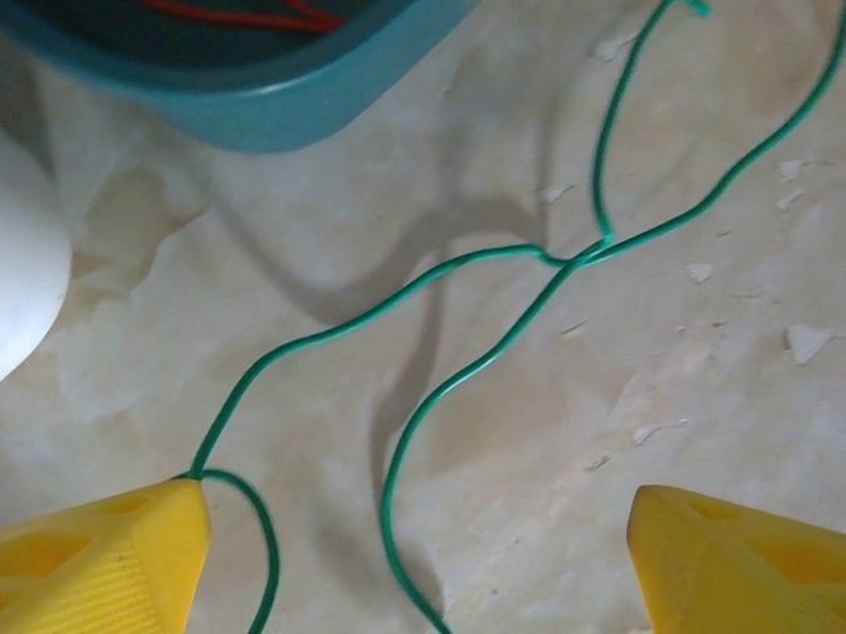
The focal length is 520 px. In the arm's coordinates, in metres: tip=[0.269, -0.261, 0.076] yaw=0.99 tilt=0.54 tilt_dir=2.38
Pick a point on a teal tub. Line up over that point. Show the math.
Teal tub: at (239, 89)
Going straight down, the gripper lands at: (395, 453)
Offset right in the image ≈ -0.033 m
Offset up in the image ≈ 0.074 m
Image right, in the arm's axes = (cos(yaw), sin(yaw)) = (cos(0.99), sin(0.99)) = (0.549, 0.836)
Image up, in the arm's axes = (-sin(yaw), cos(yaw)) = (-0.836, 0.549)
Move = offset right · image right + offset up · image up = -0.033 · (0.549, 0.836) + 0.074 · (-0.836, 0.549) = (-0.080, 0.013) m
Goal = tip + move = (0.269, -0.261) + (-0.080, 0.013) = (0.189, -0.248) m
Distance to move = √((-0.080)² + 0.013²) = 0.081 m
Lined up already (within 0.02 m)? 0.081 ≥ 0.02, so no
